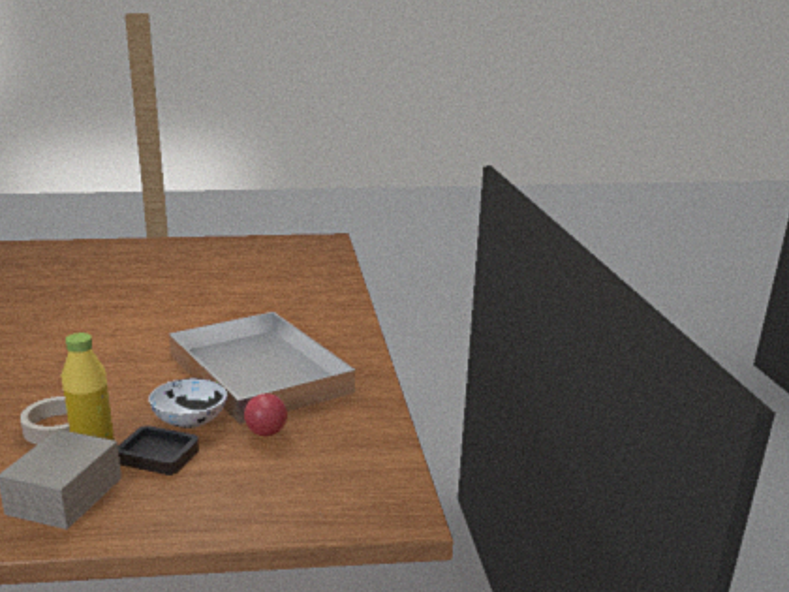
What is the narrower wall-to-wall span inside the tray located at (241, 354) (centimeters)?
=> 18
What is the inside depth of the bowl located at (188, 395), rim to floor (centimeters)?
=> 4
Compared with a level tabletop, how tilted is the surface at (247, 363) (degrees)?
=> 0
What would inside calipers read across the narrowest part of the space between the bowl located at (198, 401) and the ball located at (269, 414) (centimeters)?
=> 3
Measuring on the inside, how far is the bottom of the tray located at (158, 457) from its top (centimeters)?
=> 1
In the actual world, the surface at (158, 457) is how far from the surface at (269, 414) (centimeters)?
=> 15
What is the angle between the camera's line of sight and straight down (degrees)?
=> 69
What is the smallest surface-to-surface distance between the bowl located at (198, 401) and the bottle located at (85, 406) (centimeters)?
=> 6
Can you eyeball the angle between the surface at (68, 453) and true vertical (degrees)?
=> 90
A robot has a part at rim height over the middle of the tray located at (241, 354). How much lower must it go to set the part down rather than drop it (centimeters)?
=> 3
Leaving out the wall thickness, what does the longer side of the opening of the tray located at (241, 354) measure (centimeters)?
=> 25
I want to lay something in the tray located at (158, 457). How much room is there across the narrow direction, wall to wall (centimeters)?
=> 6
